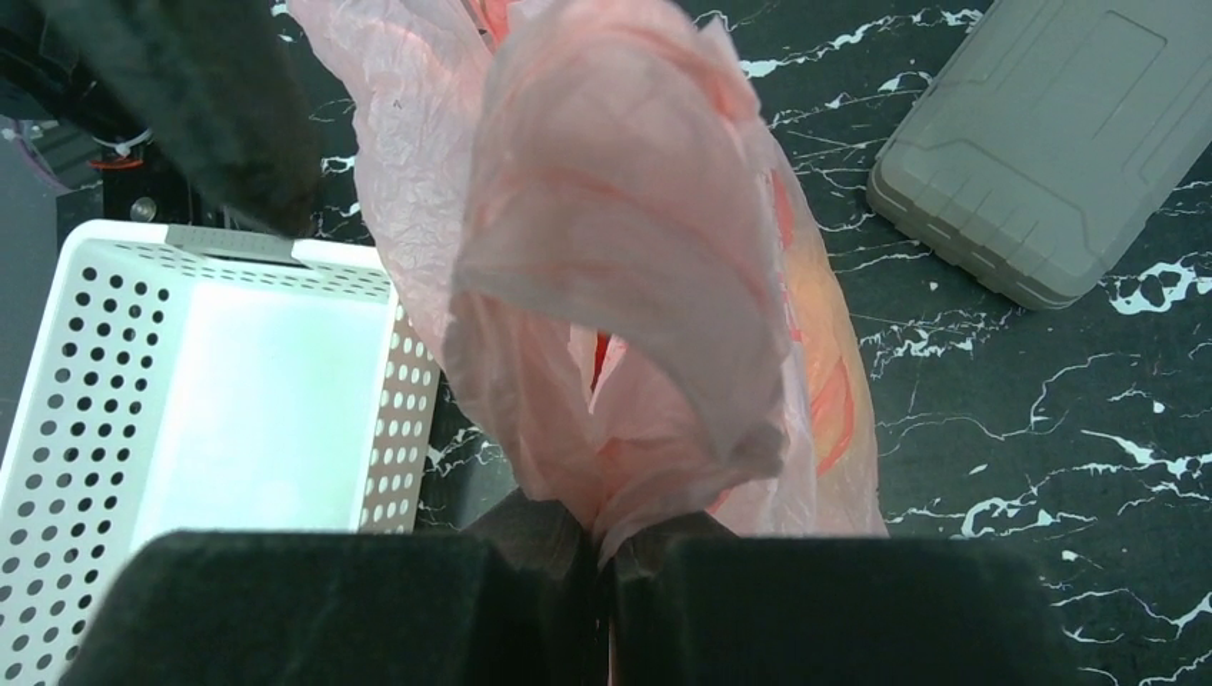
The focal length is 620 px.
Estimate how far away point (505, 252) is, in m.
0.092
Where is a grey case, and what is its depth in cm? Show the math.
Location: (1058, 129)
Endpoints: (962, 43), (1164, 200)
Size in the image = sqrt((1164 - 962)^2 + (200 - 43)^2) = 256 px
Real size: about 12.2 cm
Distance from the camera = focal length * real size / size in the image = 620 * 12.2 / 256 = 29.5 cm
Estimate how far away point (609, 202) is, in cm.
9.2
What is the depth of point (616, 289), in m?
0.091
